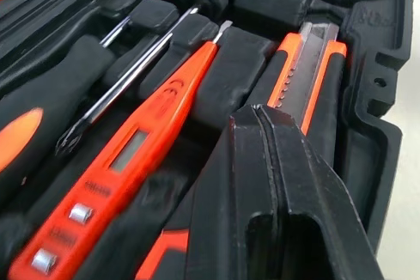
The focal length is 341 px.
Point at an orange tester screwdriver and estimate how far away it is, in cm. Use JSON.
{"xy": [113, 175], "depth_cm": 10.5}
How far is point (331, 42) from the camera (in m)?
0.154
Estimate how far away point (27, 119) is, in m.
0.112
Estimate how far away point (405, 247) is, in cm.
11.5
